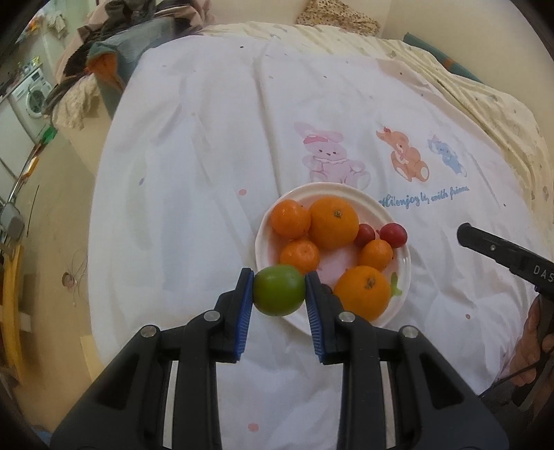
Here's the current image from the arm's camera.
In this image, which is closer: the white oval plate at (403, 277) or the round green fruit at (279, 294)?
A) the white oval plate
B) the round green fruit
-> B) the round green fruit
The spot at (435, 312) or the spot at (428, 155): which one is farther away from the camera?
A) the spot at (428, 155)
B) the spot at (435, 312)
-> A) the spot at (428, 155)
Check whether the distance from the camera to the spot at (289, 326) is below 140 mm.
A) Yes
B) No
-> B) No
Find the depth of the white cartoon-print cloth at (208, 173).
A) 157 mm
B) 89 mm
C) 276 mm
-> C) 276 mm
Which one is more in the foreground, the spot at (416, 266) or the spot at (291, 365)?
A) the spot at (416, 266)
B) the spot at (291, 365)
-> B) the spot at (291, 365)
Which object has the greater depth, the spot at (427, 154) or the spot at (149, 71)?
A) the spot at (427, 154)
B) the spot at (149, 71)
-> A) the spot at (427, 154)
